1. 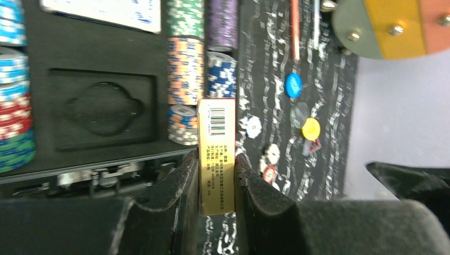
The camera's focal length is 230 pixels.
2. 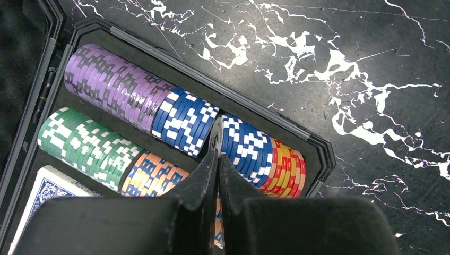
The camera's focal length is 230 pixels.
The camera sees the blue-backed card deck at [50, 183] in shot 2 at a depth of 17.6 cm.
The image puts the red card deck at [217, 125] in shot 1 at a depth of 12.1 cm.
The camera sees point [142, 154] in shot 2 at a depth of 16.5 cm.
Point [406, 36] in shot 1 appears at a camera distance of 46.4 cm.
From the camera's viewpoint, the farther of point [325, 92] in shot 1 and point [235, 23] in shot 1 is point [325, 92] in shot 1.
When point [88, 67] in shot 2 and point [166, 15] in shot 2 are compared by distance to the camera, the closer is point [88, 67] in shot 2.
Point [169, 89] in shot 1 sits 23.9 cm from the camera.
